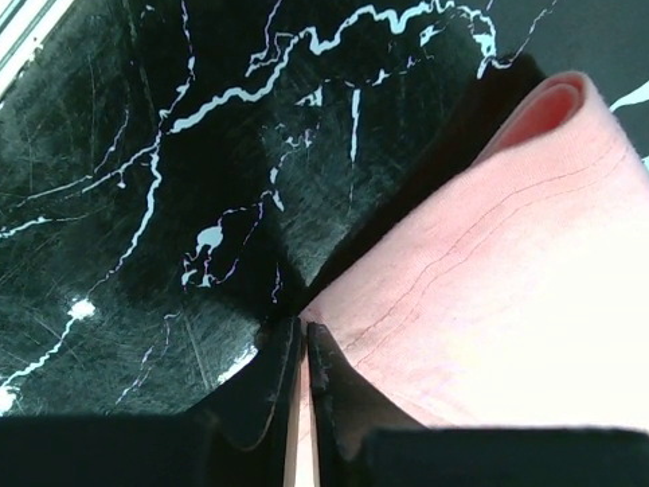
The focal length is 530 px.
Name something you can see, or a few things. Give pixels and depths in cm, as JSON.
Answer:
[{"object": "cloth", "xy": [511, 303], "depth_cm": 16.2}]

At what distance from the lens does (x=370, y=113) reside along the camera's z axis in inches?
4.95

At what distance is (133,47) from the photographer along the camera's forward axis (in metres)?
0.10

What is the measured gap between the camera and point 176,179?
0.392 ft

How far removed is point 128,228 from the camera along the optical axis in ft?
0.40

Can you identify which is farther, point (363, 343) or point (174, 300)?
point (363, 343)

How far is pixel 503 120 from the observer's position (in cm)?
13.8

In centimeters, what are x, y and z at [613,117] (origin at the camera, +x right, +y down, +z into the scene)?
(7.2, -3.1, 13.4)

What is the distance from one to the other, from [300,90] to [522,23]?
5.5 cm

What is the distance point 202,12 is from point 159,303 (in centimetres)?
7.1

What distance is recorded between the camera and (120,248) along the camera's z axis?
0.406 feet

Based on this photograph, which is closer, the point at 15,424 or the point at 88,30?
the point at 15,424

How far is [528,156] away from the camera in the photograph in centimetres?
13.2

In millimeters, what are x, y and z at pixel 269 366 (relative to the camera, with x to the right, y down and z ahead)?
(-12, 26, 109)

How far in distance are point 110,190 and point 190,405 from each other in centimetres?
5.6

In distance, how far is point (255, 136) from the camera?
120mm
